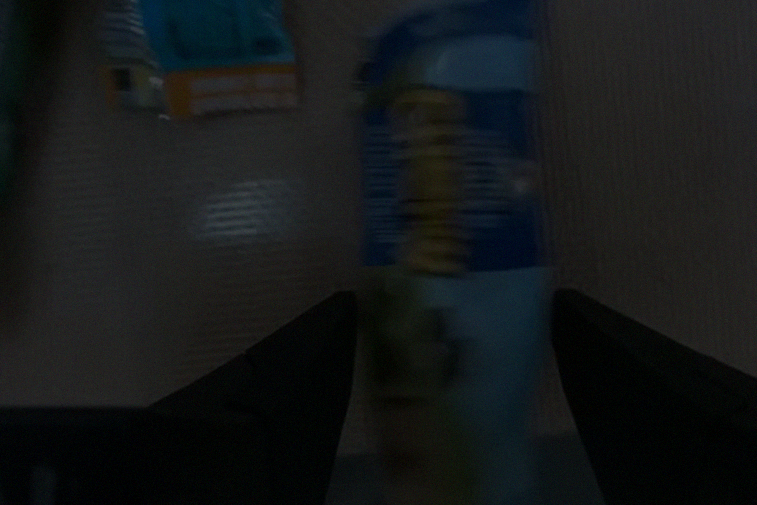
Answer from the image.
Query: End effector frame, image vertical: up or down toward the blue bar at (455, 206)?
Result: Up
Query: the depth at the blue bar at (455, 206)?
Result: 88 mm
